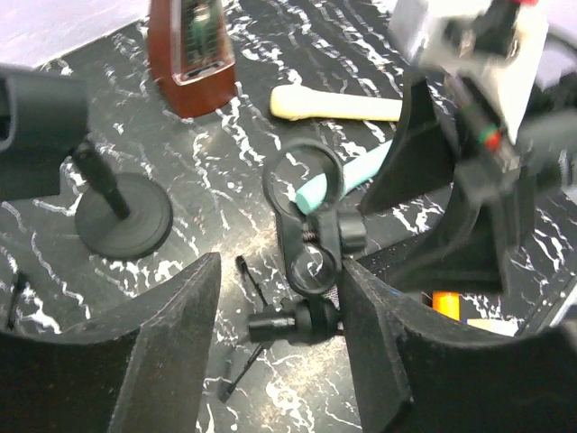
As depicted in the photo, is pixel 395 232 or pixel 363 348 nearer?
pixel 363 348

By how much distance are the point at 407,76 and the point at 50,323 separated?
0.420 m

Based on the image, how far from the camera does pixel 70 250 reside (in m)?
0.406

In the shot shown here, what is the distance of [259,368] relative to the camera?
414 mm

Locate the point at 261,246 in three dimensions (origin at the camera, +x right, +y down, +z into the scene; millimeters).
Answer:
(-27, 35, 456)

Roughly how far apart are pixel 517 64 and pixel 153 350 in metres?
0.170

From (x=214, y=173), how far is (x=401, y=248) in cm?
27.3

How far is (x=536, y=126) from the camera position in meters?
0.173

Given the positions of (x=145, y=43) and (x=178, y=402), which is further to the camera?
(x=145, y=43)

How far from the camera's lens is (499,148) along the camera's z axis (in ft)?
0.521

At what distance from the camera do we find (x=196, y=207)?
0.453m

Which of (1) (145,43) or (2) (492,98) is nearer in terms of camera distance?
(2) (492,98)

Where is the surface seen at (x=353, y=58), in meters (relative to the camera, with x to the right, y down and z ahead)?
(0.119, -0.267, 0.582)

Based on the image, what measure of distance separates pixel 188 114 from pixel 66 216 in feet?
0.658

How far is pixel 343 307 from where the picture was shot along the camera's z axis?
13.5 centimetres

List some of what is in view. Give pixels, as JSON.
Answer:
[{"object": "clamp joint", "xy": [311, 262]}]

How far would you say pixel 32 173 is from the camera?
0.761 feet

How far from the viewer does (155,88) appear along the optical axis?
488 millimetres
